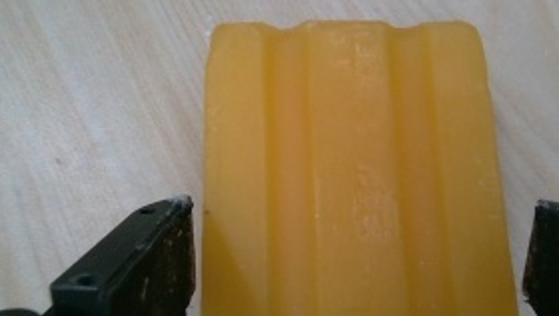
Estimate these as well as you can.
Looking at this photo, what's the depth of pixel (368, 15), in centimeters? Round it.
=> The depth is 15 cm.
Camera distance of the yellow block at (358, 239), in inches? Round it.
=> Somewhere near 4 in.
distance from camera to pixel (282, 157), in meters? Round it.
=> That's 0.11 m.
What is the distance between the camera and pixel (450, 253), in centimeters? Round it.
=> Looks like 10 cm.
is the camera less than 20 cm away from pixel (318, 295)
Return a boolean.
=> true
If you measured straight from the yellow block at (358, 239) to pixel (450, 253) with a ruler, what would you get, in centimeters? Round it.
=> Straight line: 2 cm.
